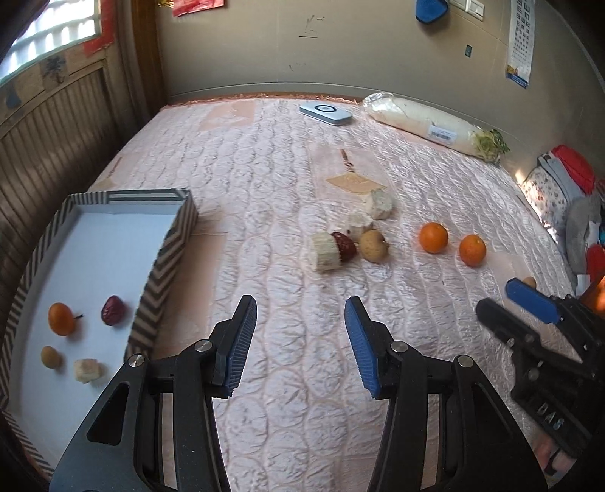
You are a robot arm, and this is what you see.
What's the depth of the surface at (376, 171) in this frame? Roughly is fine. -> From where the picture was taken, the surface at (376, 171) is about 30 centimeters away.
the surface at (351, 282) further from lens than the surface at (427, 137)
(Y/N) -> N.
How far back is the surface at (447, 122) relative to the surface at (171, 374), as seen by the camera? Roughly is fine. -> The range offset of the surface at (447, 122) beyond the surface at (171, 374) is 26 centimeters.
